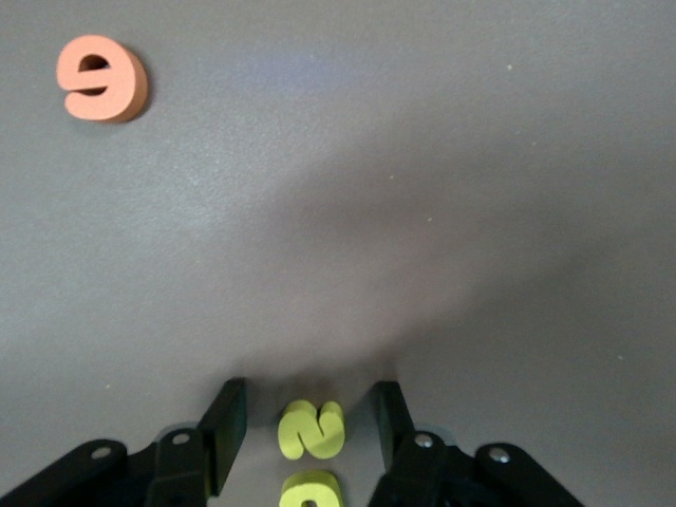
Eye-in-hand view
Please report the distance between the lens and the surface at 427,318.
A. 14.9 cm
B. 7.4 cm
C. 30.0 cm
A
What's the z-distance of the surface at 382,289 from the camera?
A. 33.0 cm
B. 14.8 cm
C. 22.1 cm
B
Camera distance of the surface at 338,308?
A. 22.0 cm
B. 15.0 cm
B
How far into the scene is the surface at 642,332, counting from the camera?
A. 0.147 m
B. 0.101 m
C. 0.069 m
A
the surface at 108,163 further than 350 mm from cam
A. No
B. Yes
A
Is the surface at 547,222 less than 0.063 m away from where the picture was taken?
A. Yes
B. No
B
